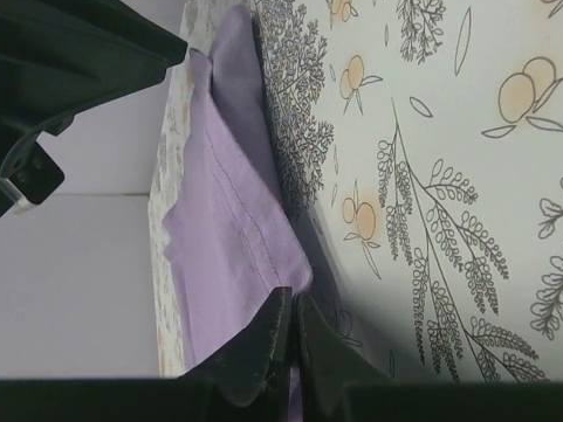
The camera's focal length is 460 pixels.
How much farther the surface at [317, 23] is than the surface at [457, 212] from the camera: 7.0cm.
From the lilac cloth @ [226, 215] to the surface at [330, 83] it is 6.5cm.
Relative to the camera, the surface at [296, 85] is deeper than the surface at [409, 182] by 7.0cm.
